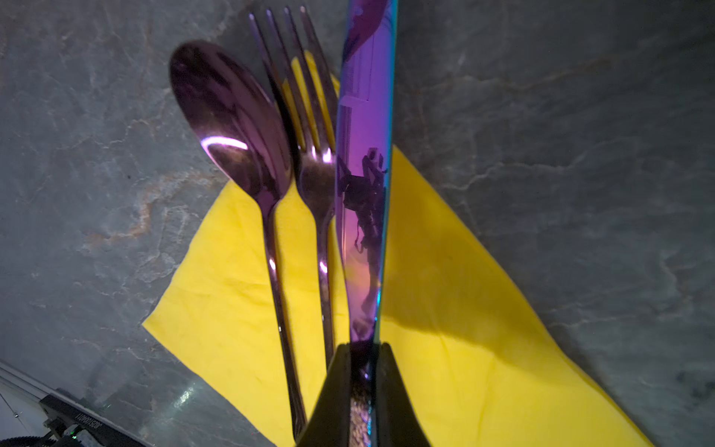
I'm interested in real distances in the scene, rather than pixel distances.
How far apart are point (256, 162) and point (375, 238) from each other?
49 mm

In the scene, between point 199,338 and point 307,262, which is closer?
point 307,262

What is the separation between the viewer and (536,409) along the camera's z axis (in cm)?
9.9

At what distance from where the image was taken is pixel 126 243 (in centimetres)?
15.8

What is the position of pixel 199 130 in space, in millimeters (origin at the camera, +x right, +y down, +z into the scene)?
(-55, -27, 85)

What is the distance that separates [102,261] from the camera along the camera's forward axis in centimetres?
17.5

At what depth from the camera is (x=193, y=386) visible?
19.6 cm

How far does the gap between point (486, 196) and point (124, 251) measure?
0.211m

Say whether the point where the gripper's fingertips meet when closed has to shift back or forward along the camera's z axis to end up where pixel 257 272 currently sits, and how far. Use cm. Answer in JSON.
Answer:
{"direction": "forward", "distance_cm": 3.0}

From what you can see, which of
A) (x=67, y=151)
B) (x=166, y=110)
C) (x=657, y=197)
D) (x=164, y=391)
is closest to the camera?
(x=657, y=197)

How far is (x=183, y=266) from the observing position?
13.9 centimetres

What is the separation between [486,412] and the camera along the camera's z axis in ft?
0.352

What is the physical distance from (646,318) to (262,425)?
217mm

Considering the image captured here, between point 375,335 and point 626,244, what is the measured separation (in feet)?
0.259

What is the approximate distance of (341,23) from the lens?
0.078 m

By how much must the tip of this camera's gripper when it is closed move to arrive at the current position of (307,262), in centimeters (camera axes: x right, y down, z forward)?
(-2.3, -3.1, 1.8)

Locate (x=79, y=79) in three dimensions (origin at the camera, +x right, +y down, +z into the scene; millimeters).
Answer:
(-138, -62, 122)

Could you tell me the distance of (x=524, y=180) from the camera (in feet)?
0.252

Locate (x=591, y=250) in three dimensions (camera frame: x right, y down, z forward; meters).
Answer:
(0.071, 0.010, 0.077)

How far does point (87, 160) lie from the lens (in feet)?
0.466

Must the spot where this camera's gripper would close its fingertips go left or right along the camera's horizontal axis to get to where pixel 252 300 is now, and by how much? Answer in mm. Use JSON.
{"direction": "left", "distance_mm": 56}

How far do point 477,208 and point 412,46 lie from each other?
5.1 cm

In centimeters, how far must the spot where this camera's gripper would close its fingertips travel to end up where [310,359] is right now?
5.3

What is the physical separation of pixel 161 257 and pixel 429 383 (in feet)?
0.537

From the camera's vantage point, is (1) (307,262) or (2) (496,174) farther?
(1) (307,262)

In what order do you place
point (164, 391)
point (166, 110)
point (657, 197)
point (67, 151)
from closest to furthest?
point (657, 197) < point (166, 110) < point (67, 151) < point (164, 391)

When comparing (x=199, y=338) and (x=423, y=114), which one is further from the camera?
(x=199, y=338)
